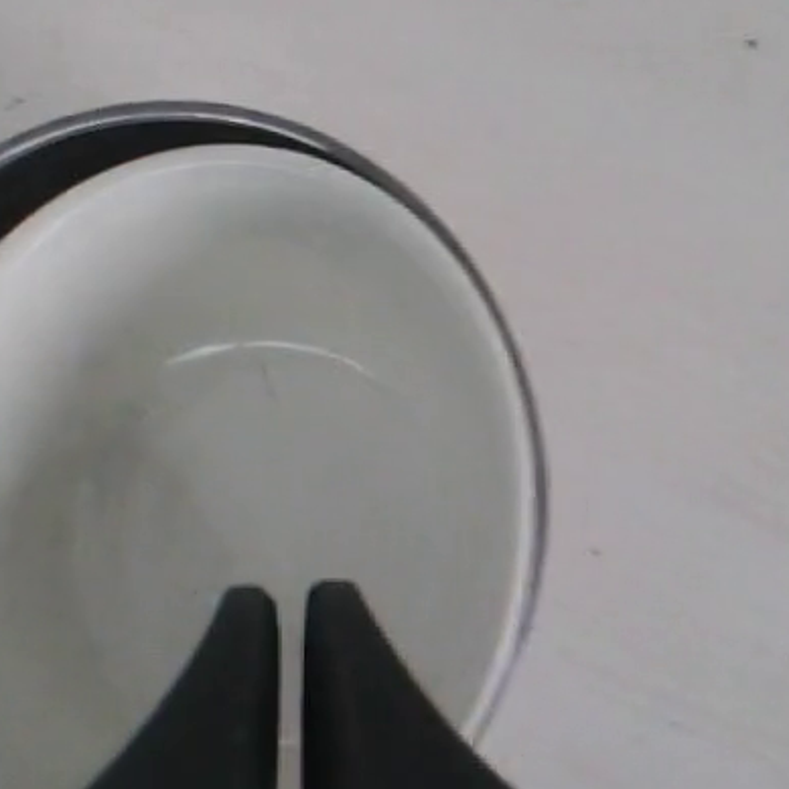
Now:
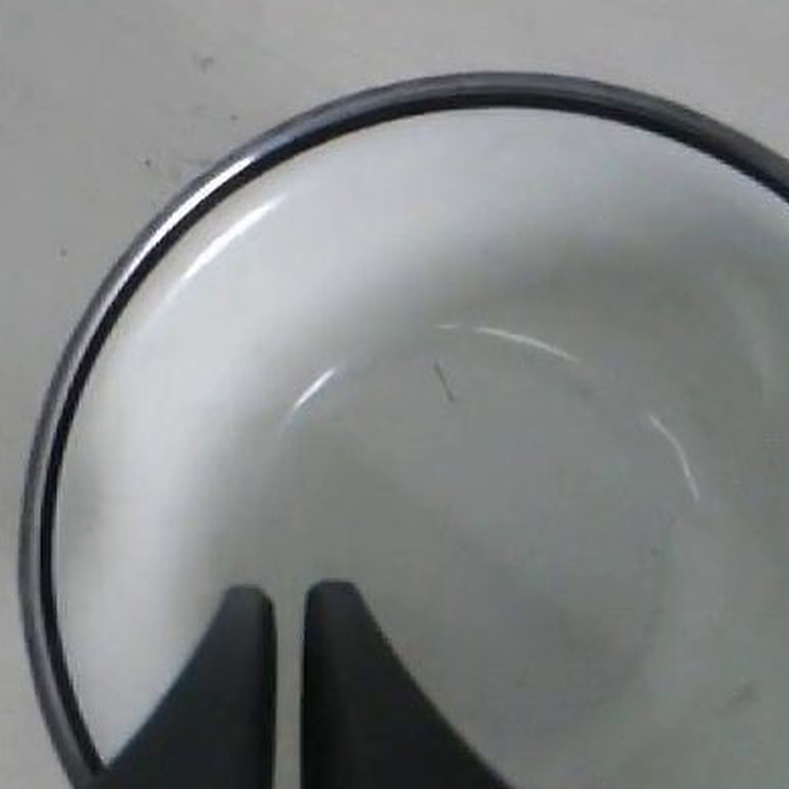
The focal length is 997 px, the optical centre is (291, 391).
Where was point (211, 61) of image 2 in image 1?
[22, 100]
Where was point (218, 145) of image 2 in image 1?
hidden
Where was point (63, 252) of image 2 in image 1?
out of view
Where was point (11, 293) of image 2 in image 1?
out of view
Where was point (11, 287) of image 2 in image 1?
out of view
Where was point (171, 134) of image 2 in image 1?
out of view
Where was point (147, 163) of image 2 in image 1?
out of view
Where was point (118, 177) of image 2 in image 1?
out of view
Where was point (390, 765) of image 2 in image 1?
on the gripper
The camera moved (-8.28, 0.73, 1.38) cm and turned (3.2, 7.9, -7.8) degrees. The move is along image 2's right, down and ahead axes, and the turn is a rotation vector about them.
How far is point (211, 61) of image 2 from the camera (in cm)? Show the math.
Match in image 1: (22, 100)
Lens distortion: small
Corrected for the turn = (22, 100) rotated by (-3.2, -7.9, 7.8) degrees = (-86, 104)
Disparity in x = -86 - 211 = -297 px
Pixels from centre = -86 - 291 = -377 px
Depth = (focal length * move right - pixels from centre * move ahead) / disparity = (997 * (-8.28) - (-377) * 1.38) / (-297) = (-8255.16 - (-520.26)) / (-297) = -7734.9 / (-297) = 26.0 cm
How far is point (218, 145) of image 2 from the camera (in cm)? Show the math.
Match in image 1: hidden, so can't triangulate
Depth ≈ 25.5 cm
